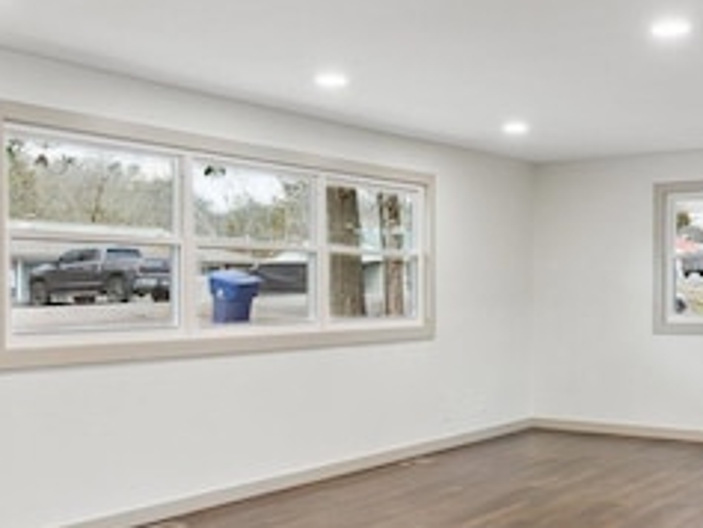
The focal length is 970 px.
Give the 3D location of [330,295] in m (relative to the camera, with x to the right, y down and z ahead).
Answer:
(-0.12, 0.22, 6.95)

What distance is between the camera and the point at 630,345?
835 cm

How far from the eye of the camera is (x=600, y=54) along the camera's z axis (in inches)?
191

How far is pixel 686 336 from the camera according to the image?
8035 millimetres

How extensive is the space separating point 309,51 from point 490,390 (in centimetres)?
434

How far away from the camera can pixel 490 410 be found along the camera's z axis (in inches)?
332

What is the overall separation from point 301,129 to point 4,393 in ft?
8.70

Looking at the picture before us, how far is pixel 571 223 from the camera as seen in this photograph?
8764 millimetres

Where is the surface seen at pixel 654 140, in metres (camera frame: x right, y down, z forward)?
(2.43, -0.98, 7.56)

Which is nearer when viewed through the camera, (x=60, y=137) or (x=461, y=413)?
(x=60, y=137)

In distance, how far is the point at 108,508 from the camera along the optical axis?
17.6 feet

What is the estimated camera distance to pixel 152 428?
221 inches

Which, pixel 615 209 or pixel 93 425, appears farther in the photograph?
pixel 615 209

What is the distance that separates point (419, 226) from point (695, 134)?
88.9 inches

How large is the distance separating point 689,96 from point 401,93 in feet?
5.83

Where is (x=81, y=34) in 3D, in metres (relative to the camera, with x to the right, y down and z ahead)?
(-1.23, -1.06, 4.70)

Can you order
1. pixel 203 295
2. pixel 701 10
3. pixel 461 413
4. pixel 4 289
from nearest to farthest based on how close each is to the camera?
pixel 701 10
pixel 4 289
pixel 203 295
pixel 461 413

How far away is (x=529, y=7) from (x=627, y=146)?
409cm

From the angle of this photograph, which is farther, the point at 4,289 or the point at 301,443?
the point at 301,443

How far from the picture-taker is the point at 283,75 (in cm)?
548

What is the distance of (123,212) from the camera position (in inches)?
220

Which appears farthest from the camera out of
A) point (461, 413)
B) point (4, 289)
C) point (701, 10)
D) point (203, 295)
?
point (461, 413)

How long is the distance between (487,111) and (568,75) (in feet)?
3.70
